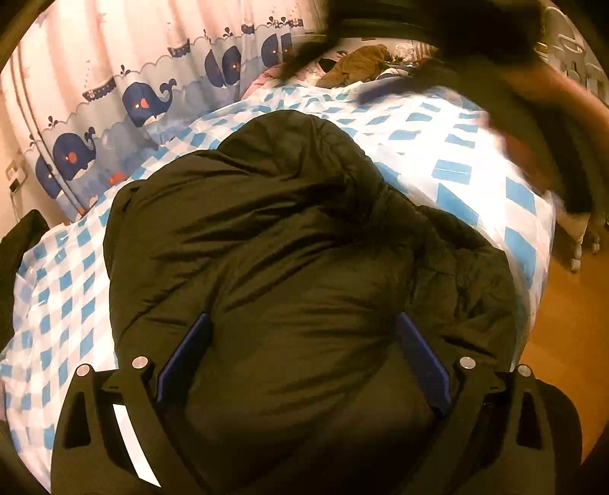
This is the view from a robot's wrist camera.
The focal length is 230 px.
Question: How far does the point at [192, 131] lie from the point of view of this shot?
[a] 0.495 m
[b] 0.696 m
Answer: [b]

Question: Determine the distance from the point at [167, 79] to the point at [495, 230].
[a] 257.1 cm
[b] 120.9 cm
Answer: [b]

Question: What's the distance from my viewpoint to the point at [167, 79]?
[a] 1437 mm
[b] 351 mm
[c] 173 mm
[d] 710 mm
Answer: [d]

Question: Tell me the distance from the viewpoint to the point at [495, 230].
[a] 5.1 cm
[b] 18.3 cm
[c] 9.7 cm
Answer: [b]

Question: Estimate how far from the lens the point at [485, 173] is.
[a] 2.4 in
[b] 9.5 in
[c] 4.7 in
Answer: [b]

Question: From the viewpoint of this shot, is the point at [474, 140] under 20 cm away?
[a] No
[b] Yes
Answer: [a]

